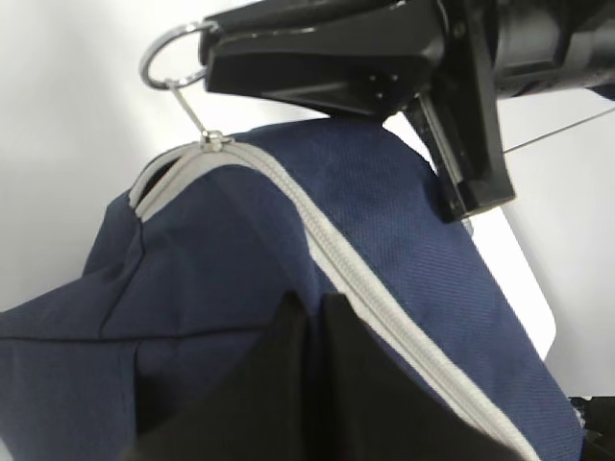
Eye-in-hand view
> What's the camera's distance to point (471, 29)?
around 15.6 cm
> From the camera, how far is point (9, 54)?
around 31.3 cm
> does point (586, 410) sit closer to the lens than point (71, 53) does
no
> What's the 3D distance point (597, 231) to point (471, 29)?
around 59.1 cm
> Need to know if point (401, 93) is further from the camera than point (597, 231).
no
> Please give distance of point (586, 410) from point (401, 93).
around 123.7 cm
